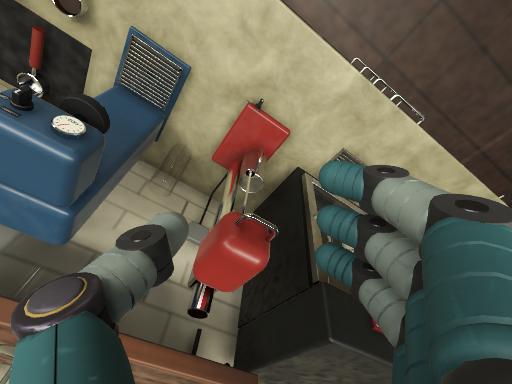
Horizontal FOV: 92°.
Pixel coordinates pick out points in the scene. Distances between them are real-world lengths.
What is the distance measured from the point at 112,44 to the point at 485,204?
0.833 metres

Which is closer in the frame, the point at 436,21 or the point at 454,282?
the point at 454,282

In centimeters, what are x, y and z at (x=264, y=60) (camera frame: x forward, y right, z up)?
(65.0, 2.2, 34.7)

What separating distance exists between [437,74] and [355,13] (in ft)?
1.998

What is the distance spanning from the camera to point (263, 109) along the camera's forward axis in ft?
2.405

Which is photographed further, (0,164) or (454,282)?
(0,164)

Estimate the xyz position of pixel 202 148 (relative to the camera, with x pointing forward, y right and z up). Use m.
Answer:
(0.835, -0.182, 0.148)

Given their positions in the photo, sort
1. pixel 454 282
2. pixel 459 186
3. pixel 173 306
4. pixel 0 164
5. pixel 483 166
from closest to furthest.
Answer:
pixel 454 282, pixel 0 164, pixel 173 306, pixel 459 186, pixel 483 166

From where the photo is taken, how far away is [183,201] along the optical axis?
0.881 metres

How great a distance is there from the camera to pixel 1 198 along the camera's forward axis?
1.287 feet

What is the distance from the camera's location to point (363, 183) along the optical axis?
15.5 cm

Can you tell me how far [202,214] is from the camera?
35.19 inches

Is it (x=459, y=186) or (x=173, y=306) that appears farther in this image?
(x=459, y=186)

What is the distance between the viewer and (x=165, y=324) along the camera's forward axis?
0.602 metres

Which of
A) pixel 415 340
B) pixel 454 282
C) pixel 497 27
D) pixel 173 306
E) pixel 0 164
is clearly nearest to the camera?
pixel 454 282

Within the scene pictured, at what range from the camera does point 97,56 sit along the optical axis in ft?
2.224

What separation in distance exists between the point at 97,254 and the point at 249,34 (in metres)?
0.668

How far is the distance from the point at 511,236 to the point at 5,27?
3.402 feet

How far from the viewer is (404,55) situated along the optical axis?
138.5cm

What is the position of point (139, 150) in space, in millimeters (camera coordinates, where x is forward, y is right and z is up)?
(646, -306, 109)

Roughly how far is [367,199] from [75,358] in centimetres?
15.8

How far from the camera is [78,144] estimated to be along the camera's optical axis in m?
0.351

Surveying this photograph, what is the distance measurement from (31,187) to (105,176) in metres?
0.135
